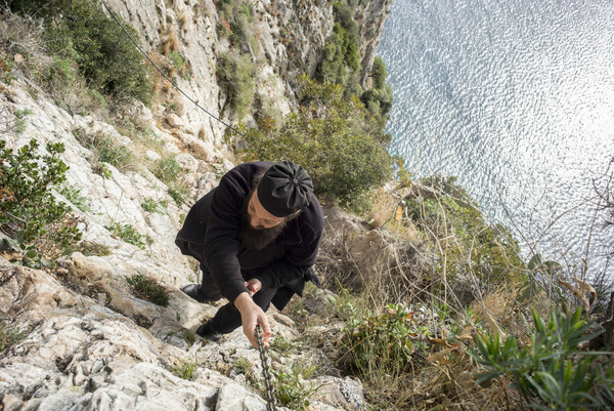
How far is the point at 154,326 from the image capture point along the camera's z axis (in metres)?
2.51

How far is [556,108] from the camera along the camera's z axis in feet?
50.8

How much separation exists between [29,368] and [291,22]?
18106mm

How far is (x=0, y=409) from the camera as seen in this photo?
4.28 ft

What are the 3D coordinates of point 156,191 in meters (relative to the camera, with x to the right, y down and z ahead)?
(-2.18, -0.21, 5.14)

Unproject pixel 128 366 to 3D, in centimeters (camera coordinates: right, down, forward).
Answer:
(-84, 76, 167)

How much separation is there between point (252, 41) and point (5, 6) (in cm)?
1009

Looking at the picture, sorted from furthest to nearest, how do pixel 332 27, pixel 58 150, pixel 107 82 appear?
pixel 332 27 > pixel 107 82 > pixel 58 150

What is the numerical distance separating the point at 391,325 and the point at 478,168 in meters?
12.8

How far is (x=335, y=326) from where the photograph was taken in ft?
10.4

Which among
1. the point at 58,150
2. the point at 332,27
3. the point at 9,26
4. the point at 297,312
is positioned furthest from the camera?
the point at 332,27

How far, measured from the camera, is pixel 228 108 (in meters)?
12.7

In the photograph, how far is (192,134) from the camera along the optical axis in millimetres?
8805

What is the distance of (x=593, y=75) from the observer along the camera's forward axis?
15922 millimetres

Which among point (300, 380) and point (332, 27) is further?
point (332, 27)

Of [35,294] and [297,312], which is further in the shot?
[297,312]

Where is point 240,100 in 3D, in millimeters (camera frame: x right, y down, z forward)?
(-2378, -3761, 12820)

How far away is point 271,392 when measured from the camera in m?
1.57

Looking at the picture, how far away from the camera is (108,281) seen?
2.67 meters

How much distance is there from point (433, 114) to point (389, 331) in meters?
17.5

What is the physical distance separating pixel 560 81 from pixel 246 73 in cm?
1492

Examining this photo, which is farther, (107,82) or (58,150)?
(107,82)

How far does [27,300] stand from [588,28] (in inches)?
1005
